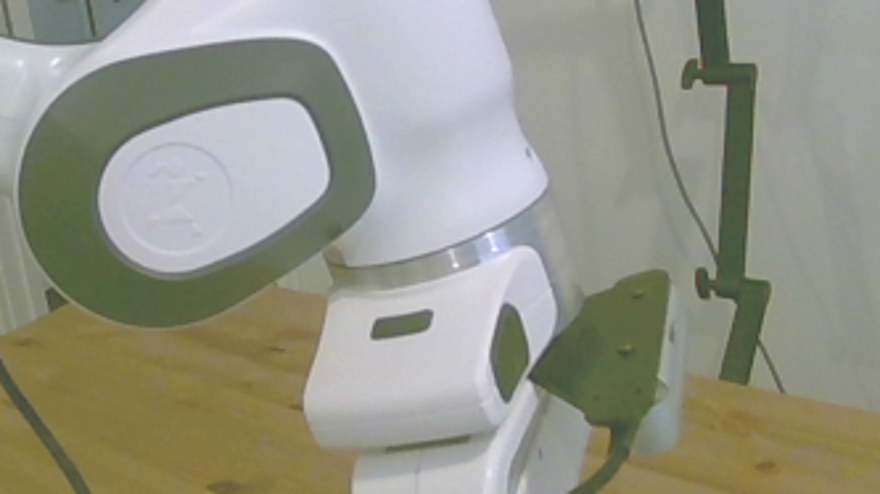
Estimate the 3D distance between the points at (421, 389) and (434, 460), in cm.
2.4
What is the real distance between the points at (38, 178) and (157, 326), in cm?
5.9
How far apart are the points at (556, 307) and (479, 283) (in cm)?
3.2
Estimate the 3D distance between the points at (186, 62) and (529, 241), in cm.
13.0
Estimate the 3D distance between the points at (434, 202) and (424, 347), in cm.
4.8
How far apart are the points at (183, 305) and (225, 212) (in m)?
0.03
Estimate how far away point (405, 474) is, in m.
0.32
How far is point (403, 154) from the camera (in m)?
0.34
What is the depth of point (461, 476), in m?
0.31
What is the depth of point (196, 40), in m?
0.32
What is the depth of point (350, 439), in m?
0.32
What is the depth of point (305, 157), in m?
0.31
